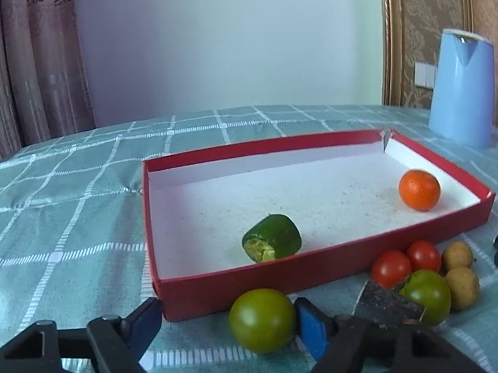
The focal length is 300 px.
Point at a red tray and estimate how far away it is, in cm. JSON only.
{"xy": [237, 283], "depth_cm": 15.9}
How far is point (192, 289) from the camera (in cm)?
15.4
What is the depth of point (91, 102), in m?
1.18
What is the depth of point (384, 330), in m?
0.09
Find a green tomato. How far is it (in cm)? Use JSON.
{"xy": [262, 321], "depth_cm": 12.8}
